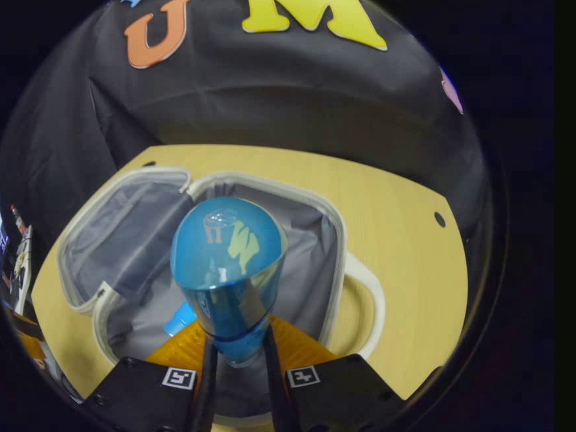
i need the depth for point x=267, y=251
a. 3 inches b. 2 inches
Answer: a
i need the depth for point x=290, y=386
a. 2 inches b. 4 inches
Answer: a
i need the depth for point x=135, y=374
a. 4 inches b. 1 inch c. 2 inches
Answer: c
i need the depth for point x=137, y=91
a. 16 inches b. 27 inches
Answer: a
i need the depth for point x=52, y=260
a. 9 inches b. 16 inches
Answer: a
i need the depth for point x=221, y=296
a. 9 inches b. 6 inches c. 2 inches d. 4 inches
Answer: c
